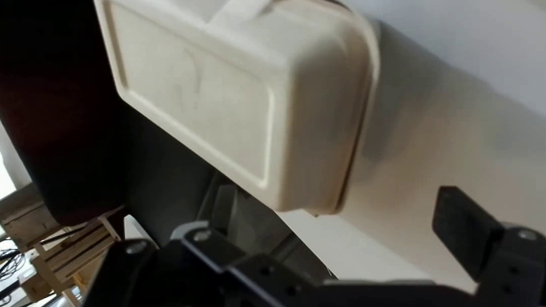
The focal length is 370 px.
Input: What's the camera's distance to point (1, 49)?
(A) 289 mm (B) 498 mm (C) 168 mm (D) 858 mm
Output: D
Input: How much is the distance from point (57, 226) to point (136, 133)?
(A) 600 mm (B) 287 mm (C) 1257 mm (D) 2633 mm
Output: C
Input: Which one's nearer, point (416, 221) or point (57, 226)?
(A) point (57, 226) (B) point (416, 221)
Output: B
